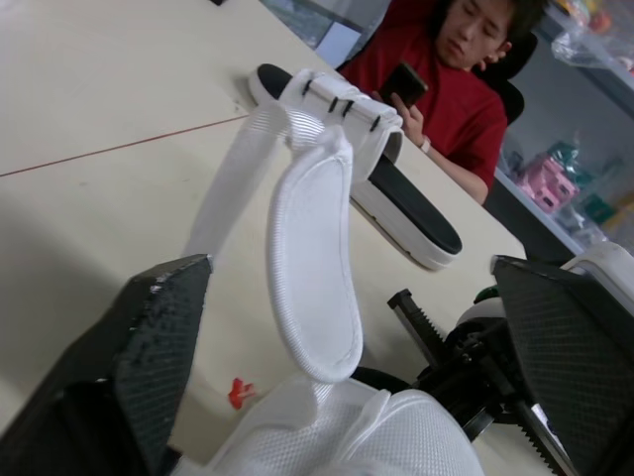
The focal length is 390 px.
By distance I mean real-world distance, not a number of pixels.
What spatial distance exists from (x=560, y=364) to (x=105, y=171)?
0.215 metres

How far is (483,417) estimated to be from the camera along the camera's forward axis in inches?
6.90

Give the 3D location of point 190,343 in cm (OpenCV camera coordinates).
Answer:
(-2.8, 2.3, 8.5)

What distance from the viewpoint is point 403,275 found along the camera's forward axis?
1.065 feet

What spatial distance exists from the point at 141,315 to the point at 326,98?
0.292 meters

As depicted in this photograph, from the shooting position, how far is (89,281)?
159 mm

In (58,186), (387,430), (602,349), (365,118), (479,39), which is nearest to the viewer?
(602,349)

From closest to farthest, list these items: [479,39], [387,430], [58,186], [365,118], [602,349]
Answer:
[602,349]
[387,430]
[58,186]
[365,118]
[479,39]

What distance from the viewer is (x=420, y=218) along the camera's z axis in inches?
13.44

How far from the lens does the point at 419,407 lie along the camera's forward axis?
0.392 ft

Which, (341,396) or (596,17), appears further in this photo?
(596,17)

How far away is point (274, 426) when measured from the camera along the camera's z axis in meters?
0.113

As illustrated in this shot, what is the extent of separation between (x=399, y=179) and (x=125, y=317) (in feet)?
1.106

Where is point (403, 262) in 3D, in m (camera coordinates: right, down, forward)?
(0.073, 0.020, 0.336)

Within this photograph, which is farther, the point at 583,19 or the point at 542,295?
the point at 583,19

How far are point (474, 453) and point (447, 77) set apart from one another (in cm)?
94.7

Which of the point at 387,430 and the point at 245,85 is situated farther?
the point at 245,85

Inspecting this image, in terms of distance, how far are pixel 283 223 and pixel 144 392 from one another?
0.146 ft

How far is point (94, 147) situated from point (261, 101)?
16.7 cm

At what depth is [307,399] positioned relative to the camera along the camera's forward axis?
114 millimetres

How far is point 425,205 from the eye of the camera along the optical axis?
0.373 meters

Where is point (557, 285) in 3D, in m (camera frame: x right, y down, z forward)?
(0.046, 0.009, 0.075)

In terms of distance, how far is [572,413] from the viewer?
0.236ft
